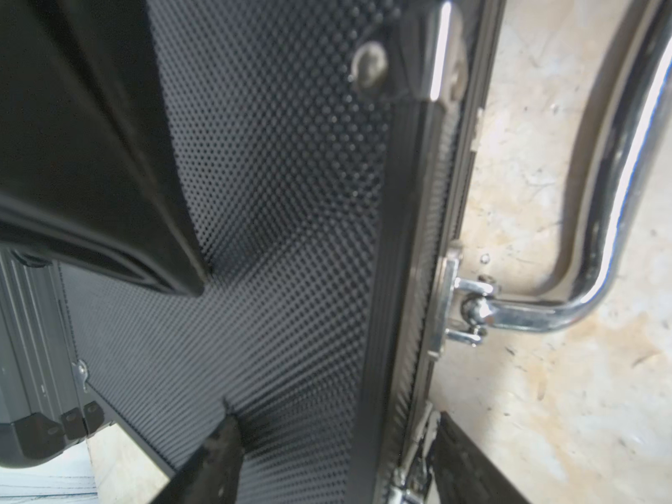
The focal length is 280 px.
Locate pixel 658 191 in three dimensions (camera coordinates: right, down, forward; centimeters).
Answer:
(8.1, -1.4, 7.4)

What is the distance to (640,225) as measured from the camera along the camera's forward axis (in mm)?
77

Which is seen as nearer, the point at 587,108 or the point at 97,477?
the point at 587,108

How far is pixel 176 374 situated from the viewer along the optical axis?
0.109 m

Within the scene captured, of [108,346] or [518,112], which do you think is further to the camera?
[108,346]

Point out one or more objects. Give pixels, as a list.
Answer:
- chrome latch [408,471]

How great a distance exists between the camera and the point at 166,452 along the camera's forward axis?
125 millimetres

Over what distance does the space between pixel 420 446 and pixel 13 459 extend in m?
0.294

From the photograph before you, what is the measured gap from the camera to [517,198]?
0.293 feet

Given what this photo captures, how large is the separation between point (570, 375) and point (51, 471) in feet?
2.230

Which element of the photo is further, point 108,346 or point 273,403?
point 108,346

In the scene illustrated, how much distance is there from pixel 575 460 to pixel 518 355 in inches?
1.37

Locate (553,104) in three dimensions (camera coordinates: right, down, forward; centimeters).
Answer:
(6.0, -3.8, 8.2)

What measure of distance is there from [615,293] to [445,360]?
5.3cm

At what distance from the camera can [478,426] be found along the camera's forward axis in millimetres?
106

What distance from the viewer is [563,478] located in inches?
3.68

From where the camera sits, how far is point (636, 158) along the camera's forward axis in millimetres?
74

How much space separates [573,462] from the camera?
0.091 meters
